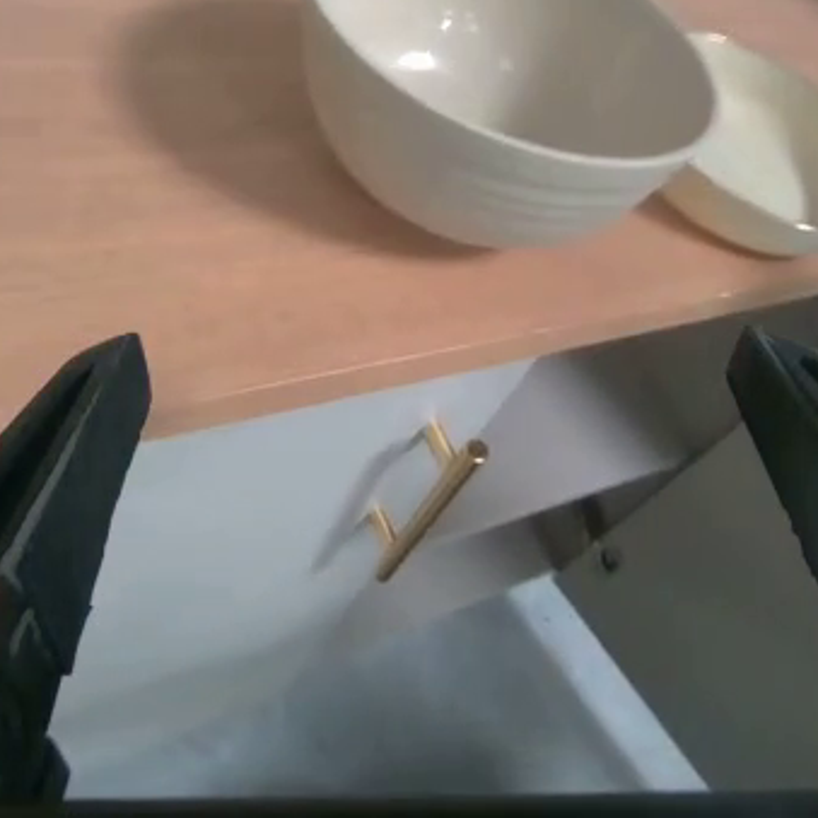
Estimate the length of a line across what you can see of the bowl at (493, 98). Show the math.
Actual size ≈ 13.8 cm
Opposite edges: (312, 98), (713, 98)
Size in pixels = 713 − 312 = 401 px
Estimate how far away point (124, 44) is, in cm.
28.6
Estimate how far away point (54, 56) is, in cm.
26.9
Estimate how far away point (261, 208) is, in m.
0.257
